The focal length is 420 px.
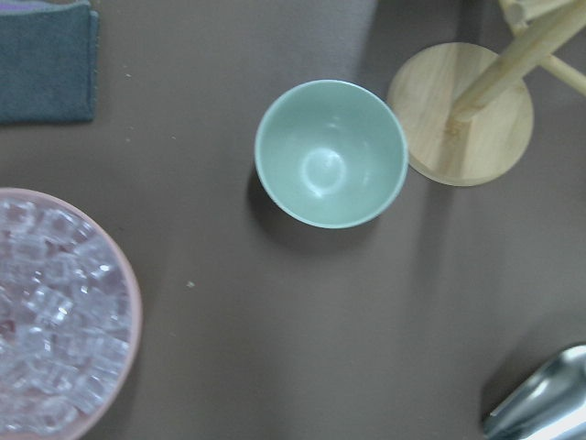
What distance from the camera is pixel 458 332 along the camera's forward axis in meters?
0.410

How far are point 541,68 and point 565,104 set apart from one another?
0.045 meters

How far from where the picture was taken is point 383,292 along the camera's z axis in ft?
1.356

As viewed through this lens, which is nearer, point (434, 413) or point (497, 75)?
point (497, 75)

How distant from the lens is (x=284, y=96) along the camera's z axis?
1.239 ft

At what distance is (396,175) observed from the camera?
1.243 feet

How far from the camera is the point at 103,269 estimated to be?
13.21 inches

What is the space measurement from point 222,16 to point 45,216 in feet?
0.879

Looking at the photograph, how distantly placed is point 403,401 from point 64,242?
0.333 metres

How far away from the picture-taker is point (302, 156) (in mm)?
417

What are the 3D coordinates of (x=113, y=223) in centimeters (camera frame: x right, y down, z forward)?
(-17.7, 0.4, 41.5)

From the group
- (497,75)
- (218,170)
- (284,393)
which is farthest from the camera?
(218,170)

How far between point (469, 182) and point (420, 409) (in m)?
0.224

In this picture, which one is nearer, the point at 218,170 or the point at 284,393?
the point at 284,393

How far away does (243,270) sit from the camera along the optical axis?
1.353 feet

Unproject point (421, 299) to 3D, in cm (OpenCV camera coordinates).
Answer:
(12.4, 7.9, 41.3)

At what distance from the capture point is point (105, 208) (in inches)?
16.42

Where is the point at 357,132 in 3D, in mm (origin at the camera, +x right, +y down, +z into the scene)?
(61, -83, 410)

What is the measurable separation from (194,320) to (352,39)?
0.329 m

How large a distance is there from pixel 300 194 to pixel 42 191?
0.838 ft

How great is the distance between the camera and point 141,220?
416 mm

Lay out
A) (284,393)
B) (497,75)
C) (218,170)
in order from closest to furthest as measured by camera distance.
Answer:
(497,75), (284,393), (218,170)

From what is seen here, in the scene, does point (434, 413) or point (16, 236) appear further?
point (434, 413)
